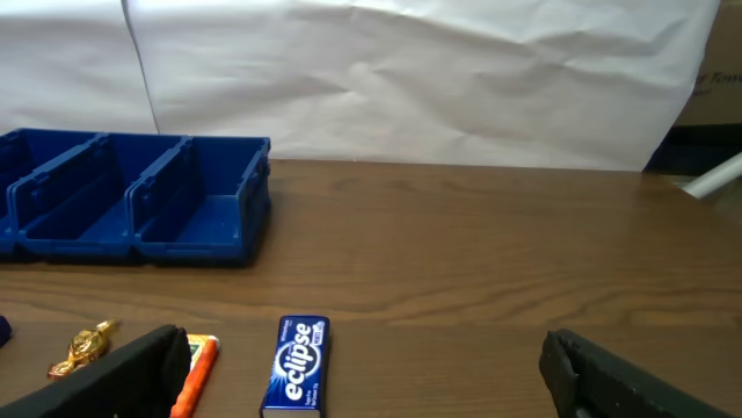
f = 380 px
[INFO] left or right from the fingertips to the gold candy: left
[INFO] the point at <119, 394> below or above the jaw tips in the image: below
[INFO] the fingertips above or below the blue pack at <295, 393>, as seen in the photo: above
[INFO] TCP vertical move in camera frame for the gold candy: down
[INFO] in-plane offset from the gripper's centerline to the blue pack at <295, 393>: 5 cm left and 14 cm down
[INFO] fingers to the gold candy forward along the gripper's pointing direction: 12 cm
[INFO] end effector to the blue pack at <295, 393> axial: 8 cm
